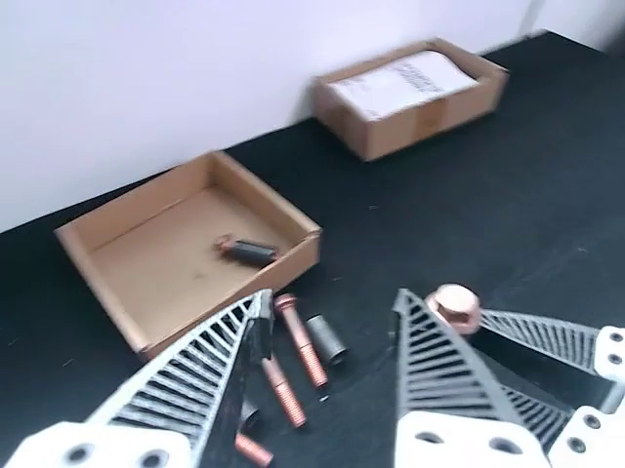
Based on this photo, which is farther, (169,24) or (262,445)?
(169,24)

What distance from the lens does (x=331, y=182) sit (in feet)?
1.46

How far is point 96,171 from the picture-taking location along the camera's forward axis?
1.400ft

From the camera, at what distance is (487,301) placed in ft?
1.15

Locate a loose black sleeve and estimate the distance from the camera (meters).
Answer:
(326, 337), 0.318 meters

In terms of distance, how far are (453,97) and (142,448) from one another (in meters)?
0.47

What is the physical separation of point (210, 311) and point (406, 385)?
0.756 feet

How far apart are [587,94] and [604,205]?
0.667 feet

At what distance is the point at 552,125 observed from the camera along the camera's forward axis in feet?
1.66

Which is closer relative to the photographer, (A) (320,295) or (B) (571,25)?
(A) (320,295)

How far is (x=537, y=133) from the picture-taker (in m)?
0.50

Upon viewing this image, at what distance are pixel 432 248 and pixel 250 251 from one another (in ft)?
0.52

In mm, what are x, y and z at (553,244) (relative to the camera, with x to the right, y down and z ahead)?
(218, 15, 390)

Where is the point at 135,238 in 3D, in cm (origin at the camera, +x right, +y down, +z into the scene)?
(-14.9, 1.0, 39.2)

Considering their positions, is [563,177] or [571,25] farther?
[571,25]

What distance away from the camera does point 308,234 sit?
341 millimetres

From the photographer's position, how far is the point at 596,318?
0.34 m

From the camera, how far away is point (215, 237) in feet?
1.28
